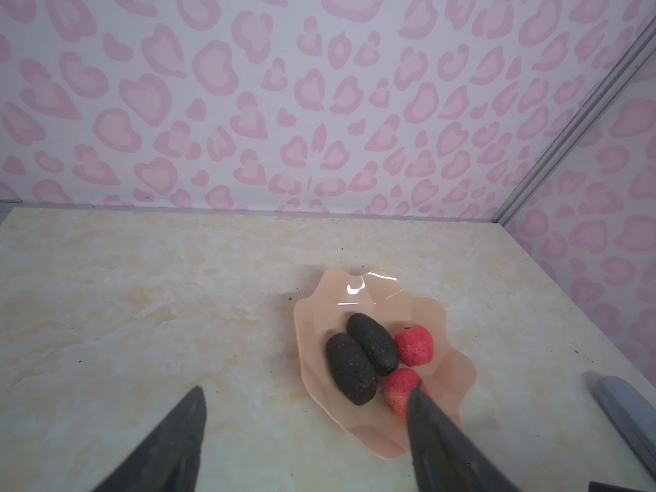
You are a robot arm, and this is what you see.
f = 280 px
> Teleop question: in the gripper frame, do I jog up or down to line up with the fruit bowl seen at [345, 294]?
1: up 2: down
2
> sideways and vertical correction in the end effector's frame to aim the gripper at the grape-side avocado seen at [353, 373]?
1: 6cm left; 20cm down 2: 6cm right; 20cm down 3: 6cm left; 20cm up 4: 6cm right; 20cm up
2
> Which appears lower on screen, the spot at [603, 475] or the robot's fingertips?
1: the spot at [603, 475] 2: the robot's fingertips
1
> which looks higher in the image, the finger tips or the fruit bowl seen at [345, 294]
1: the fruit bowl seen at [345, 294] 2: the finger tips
1
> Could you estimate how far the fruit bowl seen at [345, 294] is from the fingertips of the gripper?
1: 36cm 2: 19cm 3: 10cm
1
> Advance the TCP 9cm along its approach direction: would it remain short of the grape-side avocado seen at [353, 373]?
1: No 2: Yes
2
